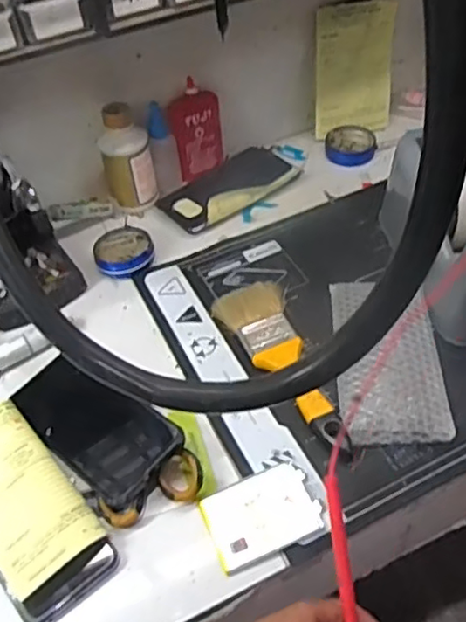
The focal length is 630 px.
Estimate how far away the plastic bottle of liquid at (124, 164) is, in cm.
69.6
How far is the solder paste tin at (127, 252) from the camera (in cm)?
67.0
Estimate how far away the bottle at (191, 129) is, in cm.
73.1
